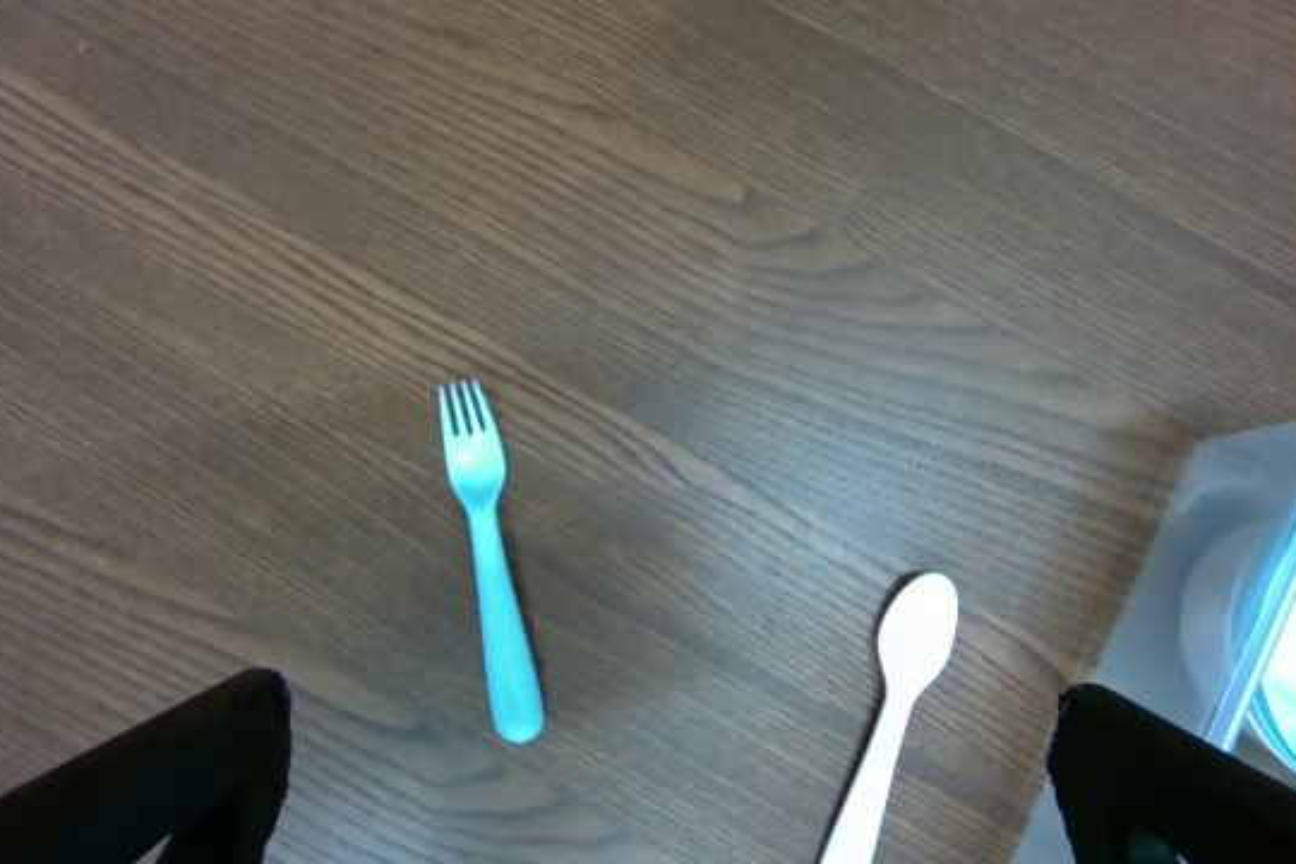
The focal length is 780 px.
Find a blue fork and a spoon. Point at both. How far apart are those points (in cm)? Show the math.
Blue fork: pixel (469, 430), depth ≈ 34.5 cm
Spoon: pixel (918, 627), depth ≈ 34.7 cm
Offset across the image ≈ 21.7 cm
Depth offset = 34.7 - 34.5 = 0.2 cm
Total distance = √(offset across the image² + depth offset²) = √(21.7² + 0.2²) = 21.7 cm
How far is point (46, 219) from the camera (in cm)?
35.2
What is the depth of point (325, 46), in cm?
36.4
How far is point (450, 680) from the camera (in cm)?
34.4
